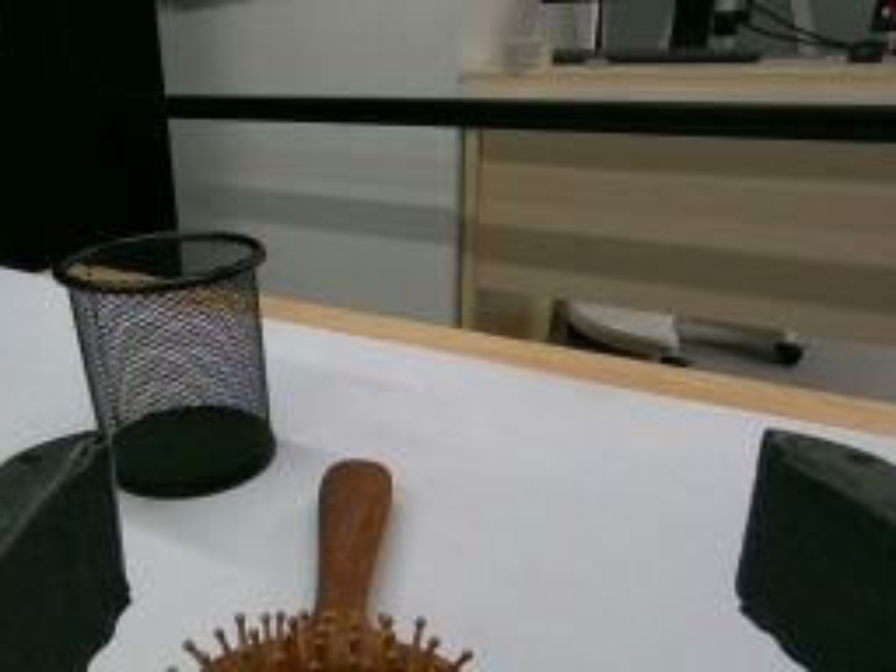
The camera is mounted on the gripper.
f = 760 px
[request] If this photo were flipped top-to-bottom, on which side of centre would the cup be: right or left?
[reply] left
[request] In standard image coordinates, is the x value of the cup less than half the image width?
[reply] yes
